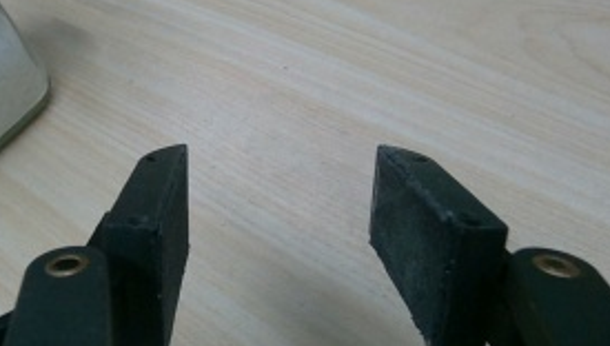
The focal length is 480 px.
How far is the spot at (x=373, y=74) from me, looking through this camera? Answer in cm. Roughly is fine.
18cm
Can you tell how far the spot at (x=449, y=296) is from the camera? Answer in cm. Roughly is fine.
8cm
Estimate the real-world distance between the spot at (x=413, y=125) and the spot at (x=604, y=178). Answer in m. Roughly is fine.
0.05m
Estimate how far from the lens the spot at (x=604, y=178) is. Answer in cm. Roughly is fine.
15cm
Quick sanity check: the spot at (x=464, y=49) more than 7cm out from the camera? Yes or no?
yes
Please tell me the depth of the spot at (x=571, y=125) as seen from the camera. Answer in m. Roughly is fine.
0.16m
